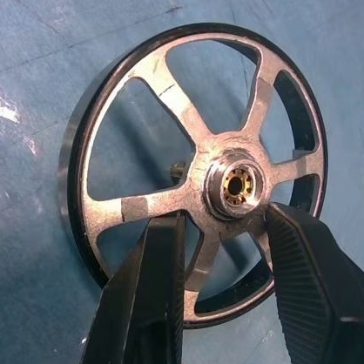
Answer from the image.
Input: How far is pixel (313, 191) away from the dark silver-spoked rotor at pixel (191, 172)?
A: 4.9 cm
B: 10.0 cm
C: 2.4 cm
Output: A
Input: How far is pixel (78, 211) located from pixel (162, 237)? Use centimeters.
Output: 2.3 cm
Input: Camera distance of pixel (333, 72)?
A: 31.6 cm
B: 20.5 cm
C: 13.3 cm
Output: B
